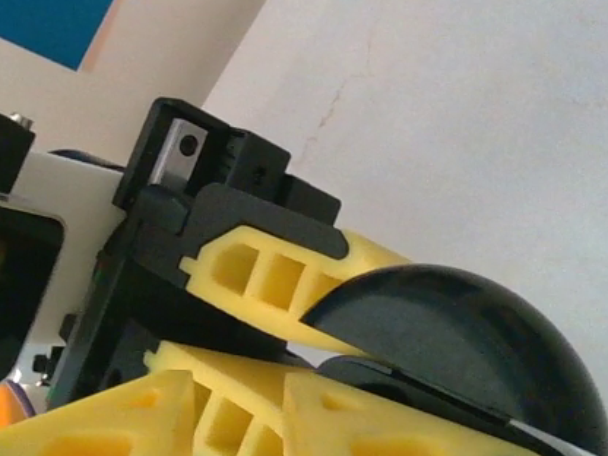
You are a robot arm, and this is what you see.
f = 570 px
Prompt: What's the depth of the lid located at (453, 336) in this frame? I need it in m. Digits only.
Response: 0.078

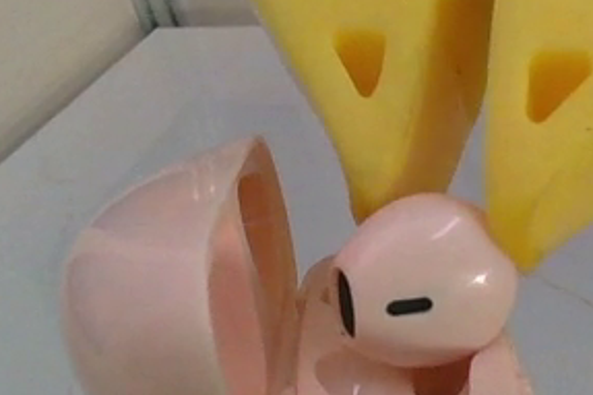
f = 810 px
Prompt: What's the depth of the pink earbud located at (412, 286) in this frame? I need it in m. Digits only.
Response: 0.065

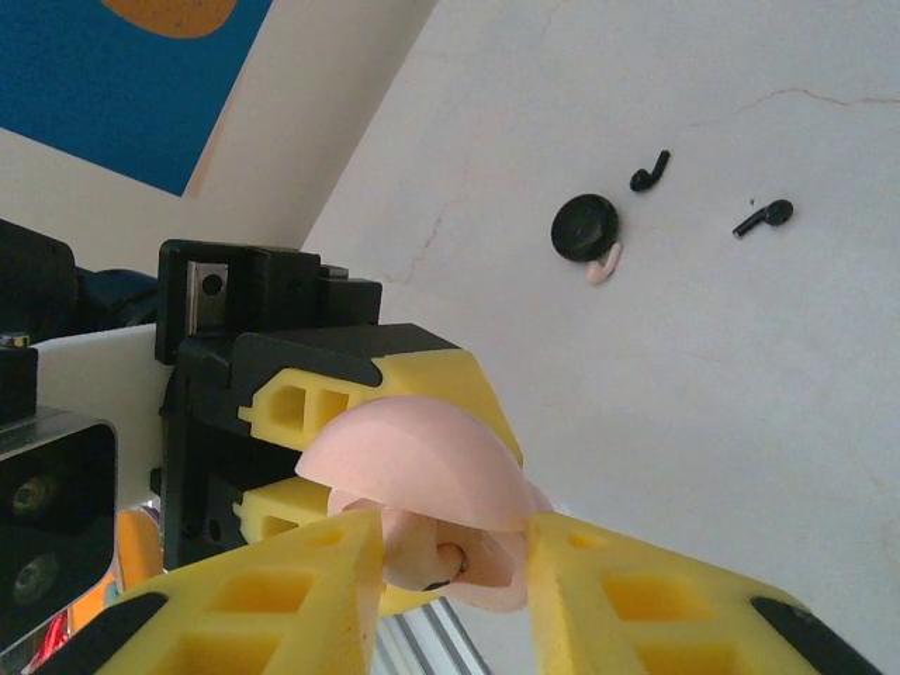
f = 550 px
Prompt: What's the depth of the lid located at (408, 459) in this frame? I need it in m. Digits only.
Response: 0.090

